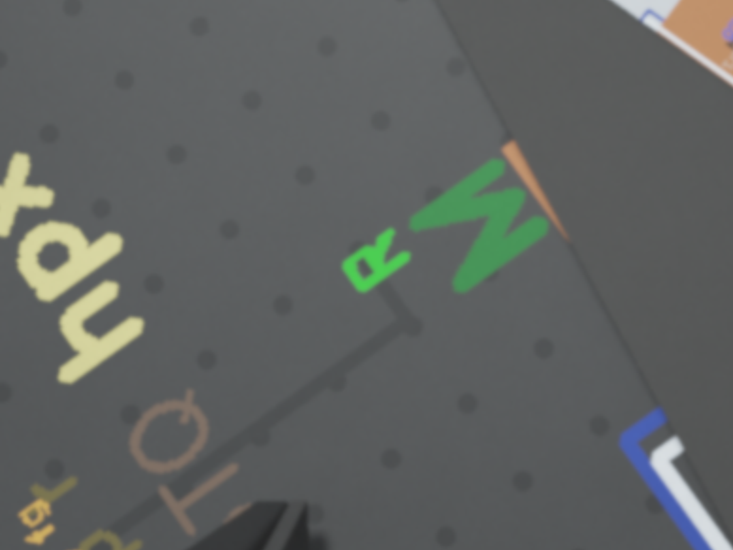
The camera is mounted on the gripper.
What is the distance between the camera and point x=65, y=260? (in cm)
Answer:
About 12.3 cm
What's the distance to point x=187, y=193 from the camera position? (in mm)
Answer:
About 120 mm
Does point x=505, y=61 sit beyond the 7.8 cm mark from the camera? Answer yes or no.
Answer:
Yes
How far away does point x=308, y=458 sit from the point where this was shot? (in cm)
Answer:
About 11.8 cm
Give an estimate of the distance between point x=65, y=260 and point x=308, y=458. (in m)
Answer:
About 0.045 m
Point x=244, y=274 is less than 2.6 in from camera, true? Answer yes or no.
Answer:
No
